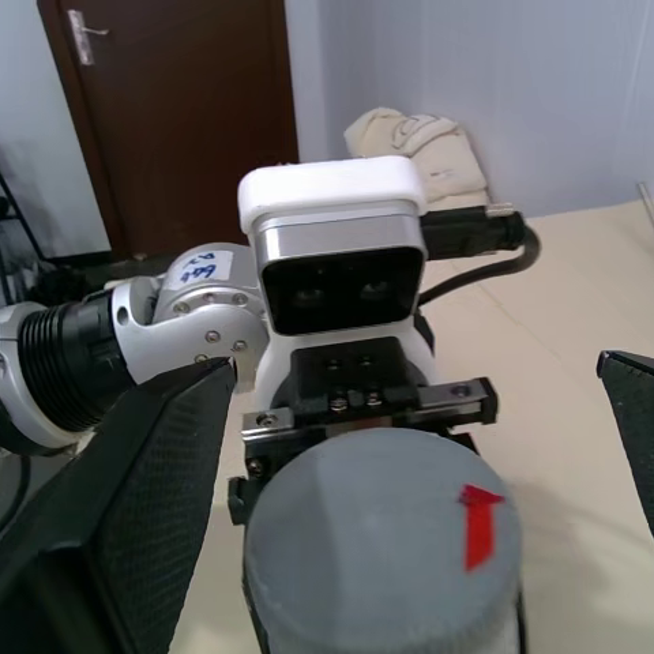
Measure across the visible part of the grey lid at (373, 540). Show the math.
Physical size ≈ 4.4 cm
Edge pixels: (247, 540), (519, 540)
Size in pixels = 519 - 247 = 272 px
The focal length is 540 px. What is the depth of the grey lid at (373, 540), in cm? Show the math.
Depth = focal length * physical size / size in pixels = 540 * 4.4 / 272 = 8.7 cm
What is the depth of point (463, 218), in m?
0.16
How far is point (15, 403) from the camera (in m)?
0.20
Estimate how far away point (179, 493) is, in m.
0.08
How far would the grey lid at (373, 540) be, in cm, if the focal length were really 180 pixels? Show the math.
Depth = focal length * physical size / size in pixels = 180 * 4.4 / 272 = 2.9 cm
